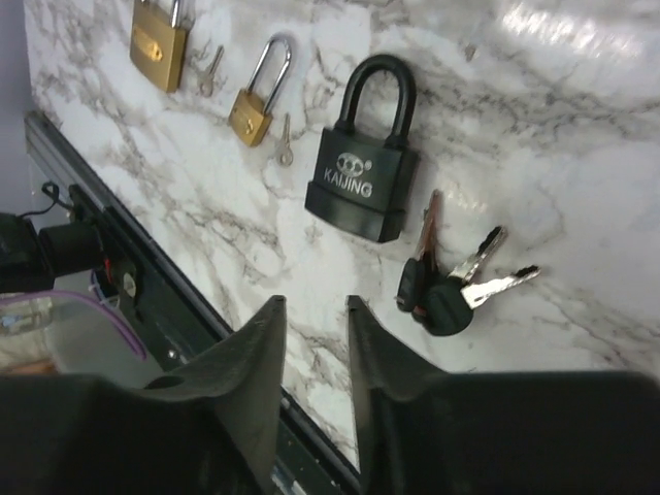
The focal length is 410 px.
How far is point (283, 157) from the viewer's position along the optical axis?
0.896 feet

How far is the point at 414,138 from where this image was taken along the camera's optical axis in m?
0.207

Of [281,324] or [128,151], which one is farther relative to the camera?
[128,151]

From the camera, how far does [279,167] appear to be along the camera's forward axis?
0.908 ft

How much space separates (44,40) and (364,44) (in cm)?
50.8

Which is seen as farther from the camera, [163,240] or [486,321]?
[163,240]

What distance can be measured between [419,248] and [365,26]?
119 millimetres

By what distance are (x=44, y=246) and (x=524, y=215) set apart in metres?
0.505

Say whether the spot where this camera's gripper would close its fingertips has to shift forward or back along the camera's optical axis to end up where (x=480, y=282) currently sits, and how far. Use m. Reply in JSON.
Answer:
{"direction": "forward", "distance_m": 0.053}

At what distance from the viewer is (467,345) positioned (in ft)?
0.703

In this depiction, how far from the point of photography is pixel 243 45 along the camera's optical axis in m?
0.272

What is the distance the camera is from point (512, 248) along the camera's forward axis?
0.614ft

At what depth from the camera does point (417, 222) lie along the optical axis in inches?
8.54

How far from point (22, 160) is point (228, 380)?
0.796 m

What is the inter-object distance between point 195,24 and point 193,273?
0.709 feet

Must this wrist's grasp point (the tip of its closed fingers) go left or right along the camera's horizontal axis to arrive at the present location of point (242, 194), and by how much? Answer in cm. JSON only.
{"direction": "left", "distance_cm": 6.3}

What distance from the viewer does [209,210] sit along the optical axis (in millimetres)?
347

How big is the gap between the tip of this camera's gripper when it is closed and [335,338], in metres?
0.138

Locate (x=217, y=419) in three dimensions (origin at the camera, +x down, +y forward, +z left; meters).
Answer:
(0.025, 0.060, 0.017)

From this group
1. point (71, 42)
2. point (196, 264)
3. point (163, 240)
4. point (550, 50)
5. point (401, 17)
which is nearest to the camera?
point (550, 50)

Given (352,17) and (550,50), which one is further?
(352,17)

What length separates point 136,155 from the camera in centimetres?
41.4

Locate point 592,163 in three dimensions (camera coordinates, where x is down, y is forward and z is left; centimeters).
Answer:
(-3.4, 15.8, -10.3)

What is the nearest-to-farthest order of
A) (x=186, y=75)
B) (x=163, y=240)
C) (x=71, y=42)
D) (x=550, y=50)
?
(x=550, y=50), (x=186, y=75), (x=163, y=240), (x=71, y=42)

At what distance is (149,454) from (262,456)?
0.184 feet

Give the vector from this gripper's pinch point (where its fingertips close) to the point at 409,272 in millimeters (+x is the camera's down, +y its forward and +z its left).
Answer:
(-8, 54, -45)

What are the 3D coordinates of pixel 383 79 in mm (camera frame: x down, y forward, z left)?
(-88, 210, -26)
